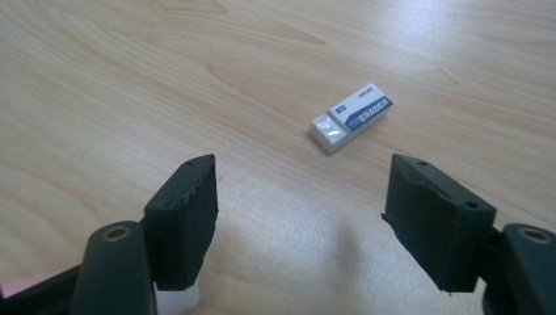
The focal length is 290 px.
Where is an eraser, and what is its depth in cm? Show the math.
Pixel: (359, 110)
Opposite edges: (316, 141), (383, 93)
Apparent size = √((383 − 316)² + (141 − 93)²) = 82 px
Actual size ≈ 4.5 cm
Distance = focal length × actual size ÷ apparent size = 290 × 4.5 ÷ 82 = 15.9 cm
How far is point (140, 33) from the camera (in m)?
0.185
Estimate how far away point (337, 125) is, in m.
0.145
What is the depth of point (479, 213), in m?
0.064
